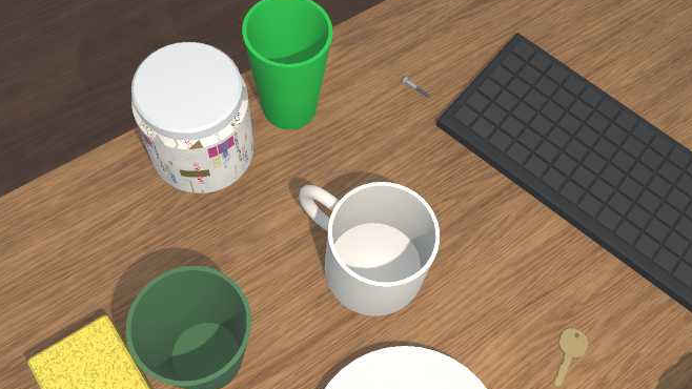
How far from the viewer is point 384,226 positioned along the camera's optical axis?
61.2 cm

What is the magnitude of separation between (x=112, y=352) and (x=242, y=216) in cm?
15.1

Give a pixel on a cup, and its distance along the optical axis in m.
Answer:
(189,328), 0.567 m

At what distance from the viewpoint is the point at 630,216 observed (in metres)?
0.61

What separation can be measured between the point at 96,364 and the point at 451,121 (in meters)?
0.35

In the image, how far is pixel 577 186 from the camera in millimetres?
624

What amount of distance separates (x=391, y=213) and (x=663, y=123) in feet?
0.94

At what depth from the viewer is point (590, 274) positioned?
609 mm

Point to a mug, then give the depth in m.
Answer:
(375, 244), 0.605 m

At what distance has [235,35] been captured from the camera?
5.712 ft

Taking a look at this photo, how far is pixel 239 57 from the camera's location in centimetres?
171.6

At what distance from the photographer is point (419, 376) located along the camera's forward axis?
0.55 metres

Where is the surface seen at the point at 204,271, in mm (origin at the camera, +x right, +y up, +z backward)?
(-94, -52, -495)

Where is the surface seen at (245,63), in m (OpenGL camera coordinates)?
(-0.232, 0.303, -1.710)

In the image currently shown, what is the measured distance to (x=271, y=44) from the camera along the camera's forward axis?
613 mm
